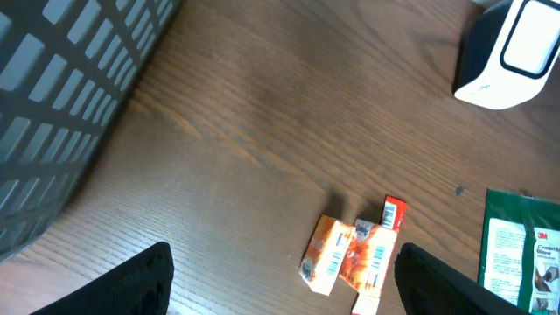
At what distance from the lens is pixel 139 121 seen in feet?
1.006

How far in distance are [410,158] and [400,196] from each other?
5.2 cm

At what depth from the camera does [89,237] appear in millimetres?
291

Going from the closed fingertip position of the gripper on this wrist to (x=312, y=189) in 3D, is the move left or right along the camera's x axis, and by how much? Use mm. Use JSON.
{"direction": "right", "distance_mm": 38}

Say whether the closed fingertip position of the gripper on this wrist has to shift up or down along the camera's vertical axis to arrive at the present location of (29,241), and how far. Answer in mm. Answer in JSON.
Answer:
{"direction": "down", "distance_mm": 32}

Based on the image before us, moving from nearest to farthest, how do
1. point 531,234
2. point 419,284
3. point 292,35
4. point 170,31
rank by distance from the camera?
point 419,284, point 170,31, point 292,35, point 531,234

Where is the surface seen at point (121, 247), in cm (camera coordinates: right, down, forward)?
(-16.9, 9.4, 29.6)

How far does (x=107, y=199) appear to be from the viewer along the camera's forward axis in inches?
11.65

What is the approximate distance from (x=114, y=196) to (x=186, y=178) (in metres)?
0.076

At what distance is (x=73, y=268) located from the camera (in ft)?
0.938

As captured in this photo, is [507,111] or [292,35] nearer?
[292,35]

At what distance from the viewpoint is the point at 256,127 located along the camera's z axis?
0.334m

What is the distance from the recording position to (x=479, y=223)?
15.44 inches

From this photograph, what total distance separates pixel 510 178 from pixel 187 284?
1.505 feet

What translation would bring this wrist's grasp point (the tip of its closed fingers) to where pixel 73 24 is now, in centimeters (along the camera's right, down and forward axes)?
(-10.6, -10.2, 4.8)

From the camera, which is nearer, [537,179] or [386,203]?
[386,203]

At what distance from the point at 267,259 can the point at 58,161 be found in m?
0.223

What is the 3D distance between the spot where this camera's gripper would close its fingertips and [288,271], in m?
0.257

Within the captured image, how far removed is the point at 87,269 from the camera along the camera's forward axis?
0.289 m

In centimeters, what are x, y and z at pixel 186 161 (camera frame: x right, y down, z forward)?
(-10.6, 0.4, 31.5)

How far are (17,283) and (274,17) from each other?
39.1cm

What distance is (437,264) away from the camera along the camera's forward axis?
2.96 inches

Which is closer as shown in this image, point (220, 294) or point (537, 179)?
point (220, 294)

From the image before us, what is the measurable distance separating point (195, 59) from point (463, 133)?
368mm

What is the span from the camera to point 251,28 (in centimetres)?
33.9

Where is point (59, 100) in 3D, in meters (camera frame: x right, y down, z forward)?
(-0.130, -0.034, 0.163)

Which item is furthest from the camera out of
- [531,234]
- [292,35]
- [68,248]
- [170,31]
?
[531,234]
